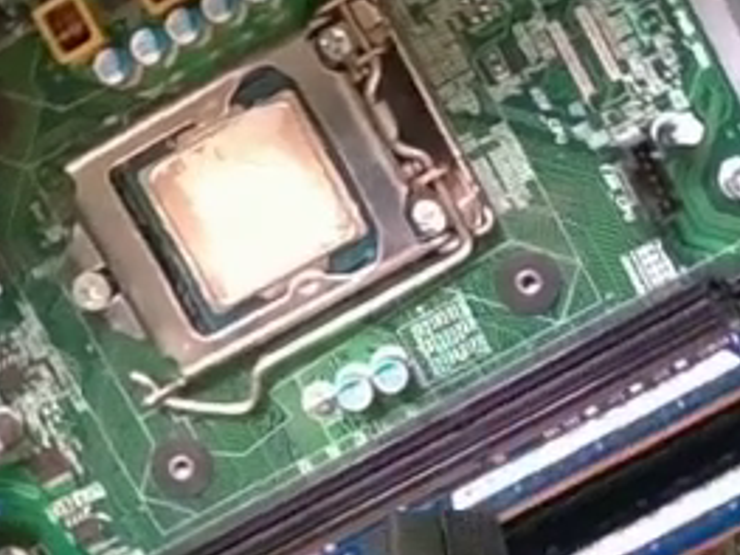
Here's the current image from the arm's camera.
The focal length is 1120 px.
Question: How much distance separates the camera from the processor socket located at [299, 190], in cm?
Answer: 20.3 centimetres.

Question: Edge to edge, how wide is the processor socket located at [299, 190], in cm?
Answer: 5.1 centimetres.

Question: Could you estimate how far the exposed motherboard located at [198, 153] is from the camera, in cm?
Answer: 20.2 centimetres.

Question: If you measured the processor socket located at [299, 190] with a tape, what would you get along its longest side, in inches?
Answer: 2.9 inches.

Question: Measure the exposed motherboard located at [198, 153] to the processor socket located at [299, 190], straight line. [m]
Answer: 0.020 metres.

